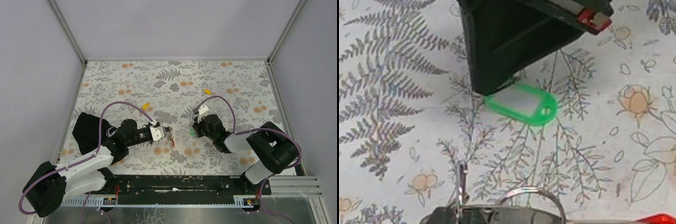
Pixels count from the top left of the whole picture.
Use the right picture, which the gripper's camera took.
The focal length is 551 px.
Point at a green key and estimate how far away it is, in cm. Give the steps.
Position in the image: (521, 106)
Endpoints: (515, 121), (528, 85)
Span in the image = sqrt((528 - 515)**2 + (121 - 85)**2) = 38 px
Real span ~ 2.4 cm
Distance from the camera = focal length * real span / span in the image = 551 * 2.4 / 38 = 34.8 cm
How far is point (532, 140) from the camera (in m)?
0.32
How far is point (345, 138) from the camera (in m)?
0.37
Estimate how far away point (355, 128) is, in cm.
37.1
